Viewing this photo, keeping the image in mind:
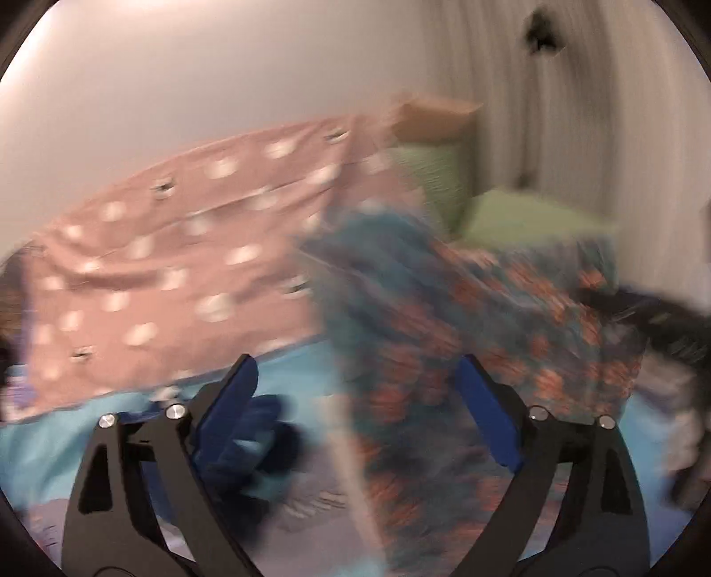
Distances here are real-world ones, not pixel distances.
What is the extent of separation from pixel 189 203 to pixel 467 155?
1152mm

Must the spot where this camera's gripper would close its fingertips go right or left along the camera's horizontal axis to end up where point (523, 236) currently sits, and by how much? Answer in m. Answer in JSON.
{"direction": "right", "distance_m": 0.539}

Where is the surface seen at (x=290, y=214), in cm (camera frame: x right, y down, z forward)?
(-18.5, -19.5, 74.8)

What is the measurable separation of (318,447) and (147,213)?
0.78m

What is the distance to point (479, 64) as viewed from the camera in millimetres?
806

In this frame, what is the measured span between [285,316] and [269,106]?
764 mm

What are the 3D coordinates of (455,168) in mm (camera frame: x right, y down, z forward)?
(439, -502, 1073)

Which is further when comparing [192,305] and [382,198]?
[382,198]

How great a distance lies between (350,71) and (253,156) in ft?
1.90

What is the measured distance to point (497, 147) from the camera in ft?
3.12

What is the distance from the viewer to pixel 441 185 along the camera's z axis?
1016 mm

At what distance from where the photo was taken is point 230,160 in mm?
734

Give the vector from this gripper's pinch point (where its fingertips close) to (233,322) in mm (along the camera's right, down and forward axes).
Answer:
(-261, 50, 407)

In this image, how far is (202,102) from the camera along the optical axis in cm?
68.6

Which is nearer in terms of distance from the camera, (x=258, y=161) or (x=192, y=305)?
(x=192, y=305)

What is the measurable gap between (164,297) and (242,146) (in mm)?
529

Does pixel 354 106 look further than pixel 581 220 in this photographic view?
Yes

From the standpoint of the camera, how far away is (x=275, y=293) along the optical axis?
0.63 metres

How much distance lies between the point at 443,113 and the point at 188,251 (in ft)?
3.43

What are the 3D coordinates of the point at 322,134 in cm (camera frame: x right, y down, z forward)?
(-11.5, -51.7, 84.8)

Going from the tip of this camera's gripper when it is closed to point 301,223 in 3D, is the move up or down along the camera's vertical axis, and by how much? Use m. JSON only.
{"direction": "up", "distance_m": 0.199}

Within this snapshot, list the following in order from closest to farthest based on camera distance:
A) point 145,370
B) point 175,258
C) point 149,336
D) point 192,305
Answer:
point 145,370, point 149,336, point 192,305, point 175,258

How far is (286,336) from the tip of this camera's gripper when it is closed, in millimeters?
430

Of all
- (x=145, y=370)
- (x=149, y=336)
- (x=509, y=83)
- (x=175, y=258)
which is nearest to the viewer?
(x=145, y=370)

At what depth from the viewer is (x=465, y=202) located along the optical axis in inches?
40.22

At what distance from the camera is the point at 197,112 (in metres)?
0.69

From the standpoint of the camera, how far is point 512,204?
0.83 meters
